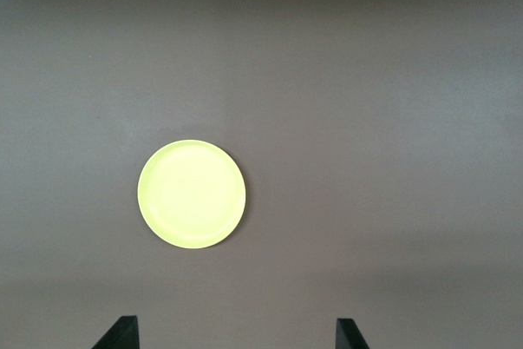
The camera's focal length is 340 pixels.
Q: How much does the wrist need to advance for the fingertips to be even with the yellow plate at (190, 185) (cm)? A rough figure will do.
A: 42 centimeters
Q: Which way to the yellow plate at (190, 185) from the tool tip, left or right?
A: left
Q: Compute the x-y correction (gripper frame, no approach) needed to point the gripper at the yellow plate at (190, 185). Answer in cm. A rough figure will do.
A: 11 centimeters to the left and 4 centimeters up
